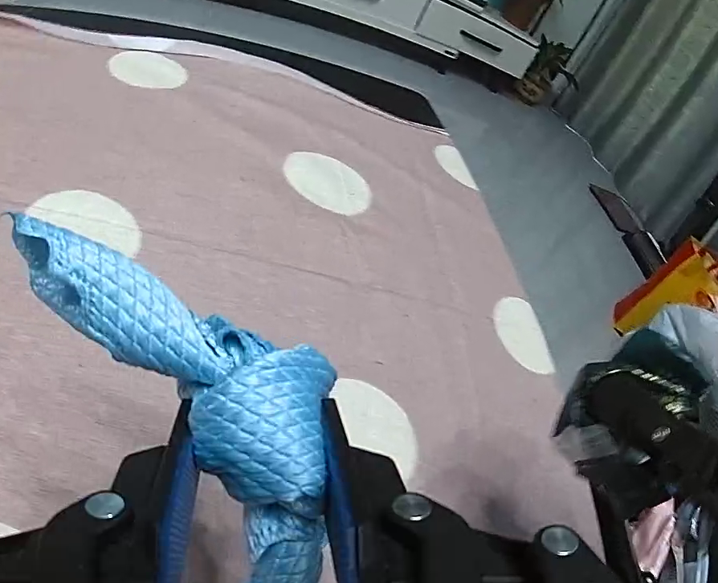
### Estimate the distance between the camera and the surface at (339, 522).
Roughly 8.5 centimetres.

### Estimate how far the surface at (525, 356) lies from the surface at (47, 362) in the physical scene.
Close to 31.2 centimetres.

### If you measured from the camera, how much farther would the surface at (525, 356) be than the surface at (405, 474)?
Depth difference is 10.6 centimetres.

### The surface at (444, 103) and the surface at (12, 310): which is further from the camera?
The surface at (444, 103) is farther.

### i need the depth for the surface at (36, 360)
18.9 centimetres, roughly.

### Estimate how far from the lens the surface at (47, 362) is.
About 19.1 centimetres.

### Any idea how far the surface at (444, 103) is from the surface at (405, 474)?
Looks like 174.3 centimetres.

